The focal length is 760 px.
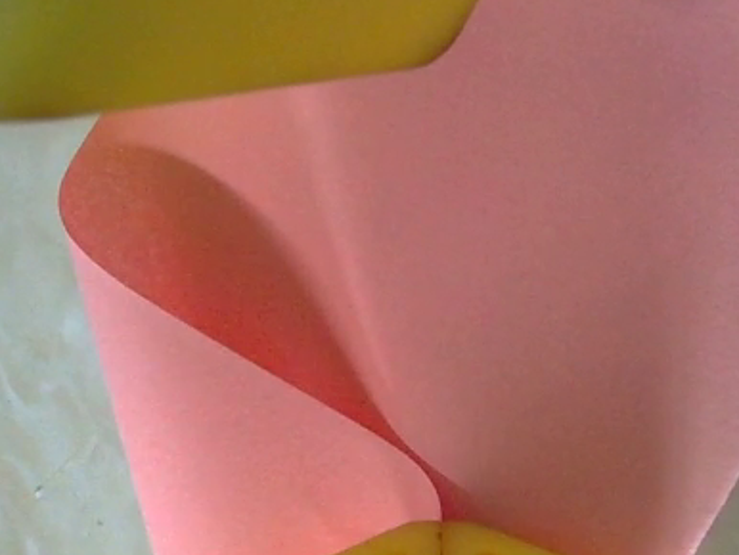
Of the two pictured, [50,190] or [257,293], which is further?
[50,190]

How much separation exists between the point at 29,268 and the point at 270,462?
0.062 metres

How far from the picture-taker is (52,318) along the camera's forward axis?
0.449ft

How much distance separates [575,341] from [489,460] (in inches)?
0.73

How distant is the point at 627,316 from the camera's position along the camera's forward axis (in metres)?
0.081

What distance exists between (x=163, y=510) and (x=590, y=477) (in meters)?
0.071

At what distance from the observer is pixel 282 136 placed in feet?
0.339

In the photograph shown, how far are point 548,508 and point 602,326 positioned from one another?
0.074ft

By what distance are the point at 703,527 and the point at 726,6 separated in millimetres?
55

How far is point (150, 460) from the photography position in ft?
0.406

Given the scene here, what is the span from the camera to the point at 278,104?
0.341 ft

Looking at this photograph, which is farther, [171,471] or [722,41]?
[171,471]

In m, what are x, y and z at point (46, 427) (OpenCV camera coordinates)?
(-0.058, 0.027, 0.141)

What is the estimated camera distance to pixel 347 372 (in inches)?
3.95

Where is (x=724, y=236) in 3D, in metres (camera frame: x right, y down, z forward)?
(0.037, -0.004, 0.075)

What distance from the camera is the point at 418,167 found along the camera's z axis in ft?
0.304

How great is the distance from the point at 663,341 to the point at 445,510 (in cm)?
3.5

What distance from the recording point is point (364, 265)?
0.320ft

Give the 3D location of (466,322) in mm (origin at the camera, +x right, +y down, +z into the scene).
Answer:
(12, 5, 90)

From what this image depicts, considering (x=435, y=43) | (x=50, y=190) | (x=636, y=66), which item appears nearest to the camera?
(x=435, y=43)

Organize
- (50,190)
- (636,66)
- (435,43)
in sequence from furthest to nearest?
(50,190), (636,66), (435,43)

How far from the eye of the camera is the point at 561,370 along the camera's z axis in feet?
0.278

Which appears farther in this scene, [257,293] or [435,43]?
[257,293]
